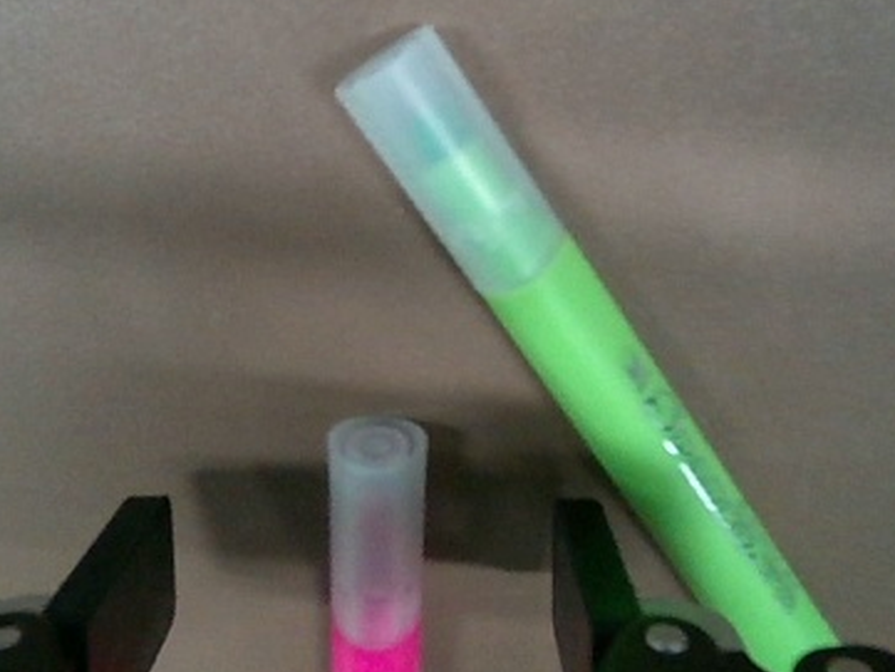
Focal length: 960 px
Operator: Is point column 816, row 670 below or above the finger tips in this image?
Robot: below
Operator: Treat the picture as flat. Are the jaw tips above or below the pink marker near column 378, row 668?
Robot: above
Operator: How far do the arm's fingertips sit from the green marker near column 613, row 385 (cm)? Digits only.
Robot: 5.7
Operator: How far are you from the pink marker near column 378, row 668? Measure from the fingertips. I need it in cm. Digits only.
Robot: 1.4
